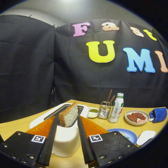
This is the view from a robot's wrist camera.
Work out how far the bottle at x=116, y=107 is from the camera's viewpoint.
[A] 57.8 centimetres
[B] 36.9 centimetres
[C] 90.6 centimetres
[B] 36.9 centimetres
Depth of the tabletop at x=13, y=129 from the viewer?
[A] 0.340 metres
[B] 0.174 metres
[B] 0.174 metres
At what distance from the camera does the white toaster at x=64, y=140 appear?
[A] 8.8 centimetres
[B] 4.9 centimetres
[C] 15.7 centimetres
[A] 8.8 centimetres
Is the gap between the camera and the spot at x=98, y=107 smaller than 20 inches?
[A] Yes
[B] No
[B] No
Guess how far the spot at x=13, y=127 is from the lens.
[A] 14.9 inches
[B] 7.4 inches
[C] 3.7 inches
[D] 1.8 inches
[B] 7.4 inches
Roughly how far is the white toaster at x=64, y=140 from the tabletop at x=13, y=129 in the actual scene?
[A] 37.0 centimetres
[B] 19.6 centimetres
[A] 37.0 centimetres
